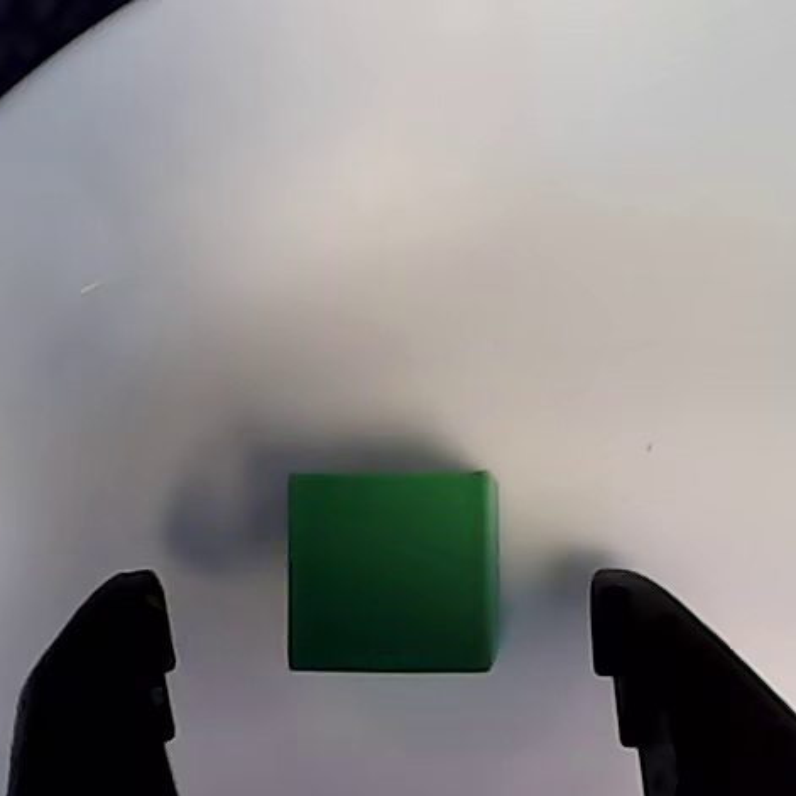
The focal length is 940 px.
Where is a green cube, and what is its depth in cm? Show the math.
Position in the image: (391, 570)
Edges: (393, 472), (393, 673)
Span in the image = 673 − 472 = 201 px
True span ≈ 2.0 cm
Depth = focal length × true span / span in the image = 940 × 2.0 / 201 = 9.4 cm
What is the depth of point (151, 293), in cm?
11.4
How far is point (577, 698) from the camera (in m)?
0.105
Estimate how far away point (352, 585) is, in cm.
8.9
